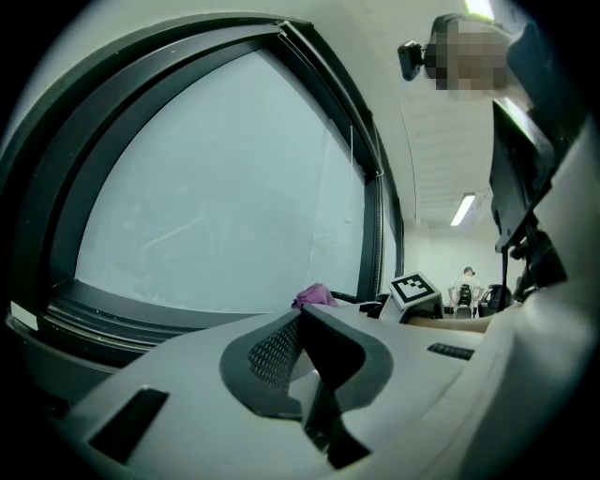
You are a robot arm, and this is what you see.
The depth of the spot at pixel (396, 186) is 178.6 centimetres.
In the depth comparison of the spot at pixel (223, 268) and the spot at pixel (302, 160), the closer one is the spot at pixel (223, 268).
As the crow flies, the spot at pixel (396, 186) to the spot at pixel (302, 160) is 207.8 centimetres.
